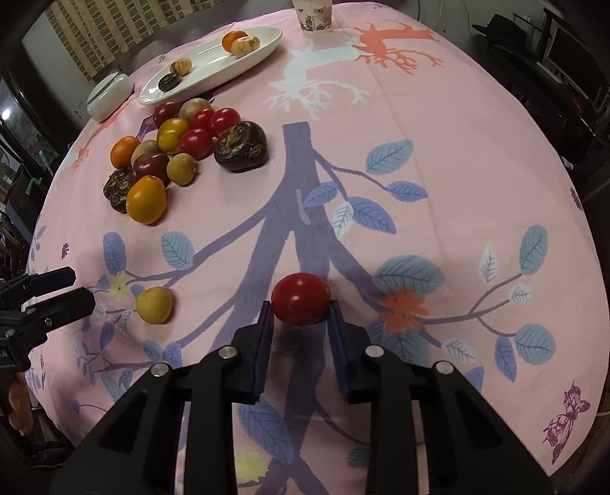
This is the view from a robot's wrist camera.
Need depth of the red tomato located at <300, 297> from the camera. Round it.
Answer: Around 11 centimeters
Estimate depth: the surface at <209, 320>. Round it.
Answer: Around 14 centimeters
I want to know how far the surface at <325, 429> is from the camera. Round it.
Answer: Around 10 centimeters
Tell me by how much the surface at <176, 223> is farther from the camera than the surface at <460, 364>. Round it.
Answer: Around 8 centimeters
